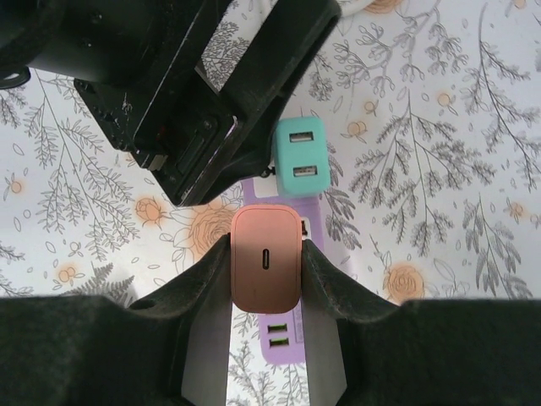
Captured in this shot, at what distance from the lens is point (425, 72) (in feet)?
0.803

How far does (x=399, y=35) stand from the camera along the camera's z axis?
0.246 metres

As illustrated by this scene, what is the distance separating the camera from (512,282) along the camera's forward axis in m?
0.241

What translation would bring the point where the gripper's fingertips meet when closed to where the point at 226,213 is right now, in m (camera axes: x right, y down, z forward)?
(-0.032, -0.010, 0.101)

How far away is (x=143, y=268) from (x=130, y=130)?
15.1cm

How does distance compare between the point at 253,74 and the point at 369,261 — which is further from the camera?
the point at 369,261

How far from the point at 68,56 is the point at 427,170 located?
22.9 cm

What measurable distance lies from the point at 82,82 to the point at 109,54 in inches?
2.12

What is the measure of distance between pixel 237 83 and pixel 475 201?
204 mm

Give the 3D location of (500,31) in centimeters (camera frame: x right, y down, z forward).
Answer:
(16.8, -12.5, 24.3)

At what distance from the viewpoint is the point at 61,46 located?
10.0 cm

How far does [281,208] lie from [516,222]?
0.689 feet

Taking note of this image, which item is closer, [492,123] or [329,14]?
[329,14]

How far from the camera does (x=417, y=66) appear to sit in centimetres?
24.5

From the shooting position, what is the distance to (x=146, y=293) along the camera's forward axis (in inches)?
9.93

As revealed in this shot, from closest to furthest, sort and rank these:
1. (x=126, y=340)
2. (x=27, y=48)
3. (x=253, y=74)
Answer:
(x=126, y=340) < (x=27, y=48) < (x=253, y=74)

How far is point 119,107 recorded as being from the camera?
0.437 ft

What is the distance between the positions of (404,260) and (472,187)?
0.073 metres

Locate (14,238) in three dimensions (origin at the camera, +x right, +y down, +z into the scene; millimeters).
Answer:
(-201, 28, 257)

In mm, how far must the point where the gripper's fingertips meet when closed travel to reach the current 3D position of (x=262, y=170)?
61

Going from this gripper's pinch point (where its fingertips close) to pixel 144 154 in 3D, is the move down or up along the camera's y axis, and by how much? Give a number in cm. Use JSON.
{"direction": "up", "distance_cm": 3.8}

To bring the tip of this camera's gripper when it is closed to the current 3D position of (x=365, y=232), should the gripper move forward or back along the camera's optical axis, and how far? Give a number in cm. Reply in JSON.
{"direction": "forward", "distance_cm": 9.6}

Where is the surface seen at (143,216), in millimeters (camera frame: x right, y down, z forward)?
(-98, 12, 253)

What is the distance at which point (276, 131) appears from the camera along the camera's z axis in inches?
6.85

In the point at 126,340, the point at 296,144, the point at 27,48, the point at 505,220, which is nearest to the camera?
the point at 126,340

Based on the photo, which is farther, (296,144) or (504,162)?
(504,162)

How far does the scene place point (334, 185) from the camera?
0.247 metres
